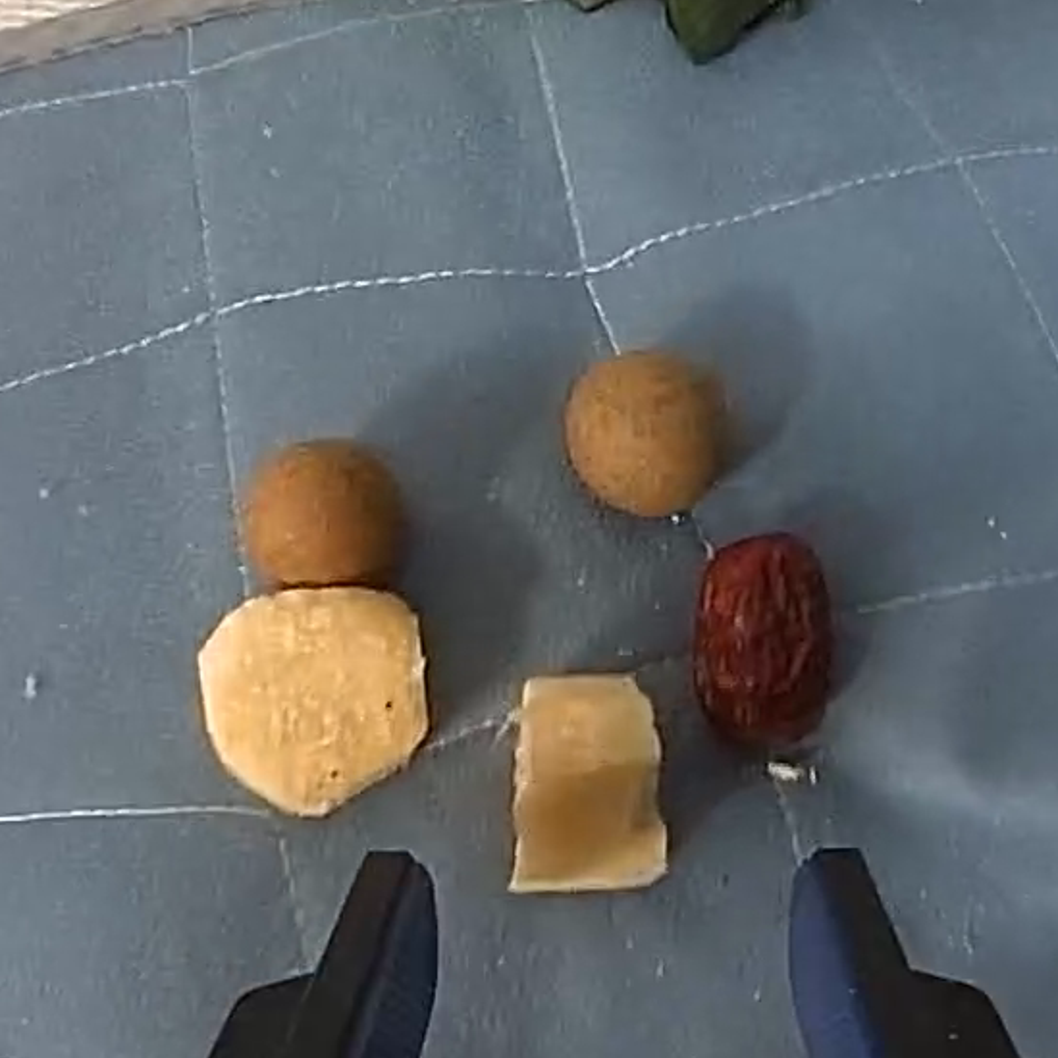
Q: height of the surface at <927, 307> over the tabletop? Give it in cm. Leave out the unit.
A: 0
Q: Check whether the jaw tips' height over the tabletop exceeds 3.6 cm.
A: No.
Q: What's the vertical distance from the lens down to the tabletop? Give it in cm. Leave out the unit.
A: 15
